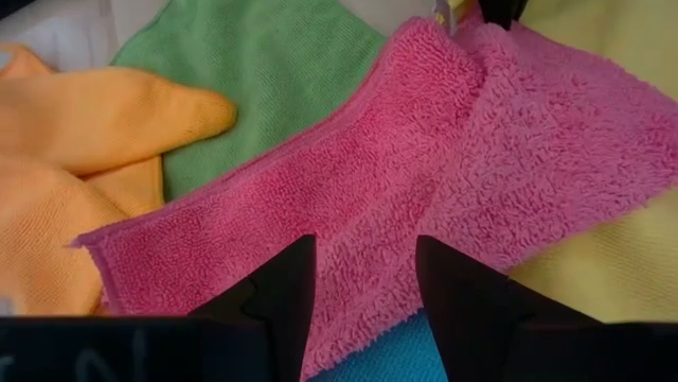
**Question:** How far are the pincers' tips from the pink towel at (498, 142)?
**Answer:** Measured from the fingertips, the pink towel at (498, 142) is 0.085 meters away.

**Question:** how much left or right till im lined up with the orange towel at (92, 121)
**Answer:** The left/right gap between the gripper fingers and the orange towel at (92, 121) measures 0.178 meters left.

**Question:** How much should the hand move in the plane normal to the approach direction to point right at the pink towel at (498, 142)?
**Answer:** To center the pink towel at (498, 142) on the tool axis, the gripper moves 0.060 meters right and 0.025 meters up.

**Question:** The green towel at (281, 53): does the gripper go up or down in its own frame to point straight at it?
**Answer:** For pointing at the green towel at (281, 53), the required vertical shift in the gripper frame is up.

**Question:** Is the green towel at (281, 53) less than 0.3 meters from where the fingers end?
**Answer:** Yes.

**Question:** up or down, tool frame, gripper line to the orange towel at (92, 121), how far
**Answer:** On the wrist cam picture, the orange towel at (92, 121) is away from where the fingers aim, vertically, by 0.023 meters up.

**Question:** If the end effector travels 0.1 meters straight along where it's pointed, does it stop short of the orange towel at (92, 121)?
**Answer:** Yes.

